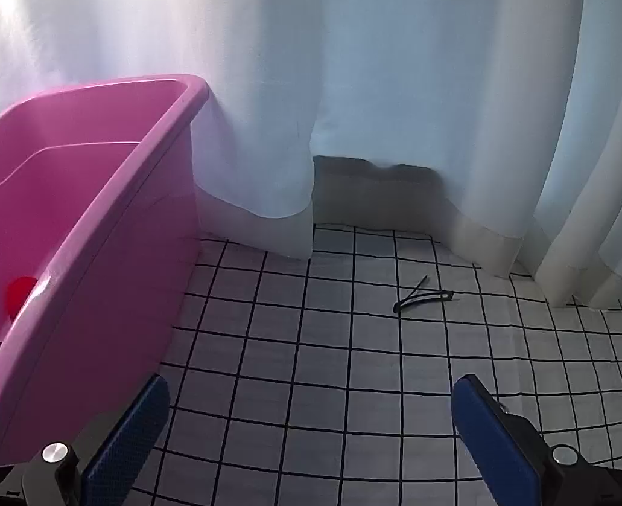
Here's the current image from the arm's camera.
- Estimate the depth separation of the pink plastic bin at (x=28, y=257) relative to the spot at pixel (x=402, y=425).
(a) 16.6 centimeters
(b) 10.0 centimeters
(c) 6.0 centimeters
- (c)
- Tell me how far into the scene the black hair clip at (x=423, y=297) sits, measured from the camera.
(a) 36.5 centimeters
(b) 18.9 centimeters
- (a)
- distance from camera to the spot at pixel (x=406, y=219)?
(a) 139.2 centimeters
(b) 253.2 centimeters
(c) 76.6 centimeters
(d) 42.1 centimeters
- (d)
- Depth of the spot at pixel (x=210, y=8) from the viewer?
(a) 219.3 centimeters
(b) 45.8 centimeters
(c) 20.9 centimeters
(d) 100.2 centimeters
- (c)
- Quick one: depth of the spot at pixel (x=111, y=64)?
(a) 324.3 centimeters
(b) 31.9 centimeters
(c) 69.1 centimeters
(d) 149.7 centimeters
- (b)
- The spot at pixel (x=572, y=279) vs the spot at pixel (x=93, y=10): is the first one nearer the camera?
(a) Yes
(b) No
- (b)
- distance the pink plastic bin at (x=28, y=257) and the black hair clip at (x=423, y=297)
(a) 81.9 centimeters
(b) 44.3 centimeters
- (b)
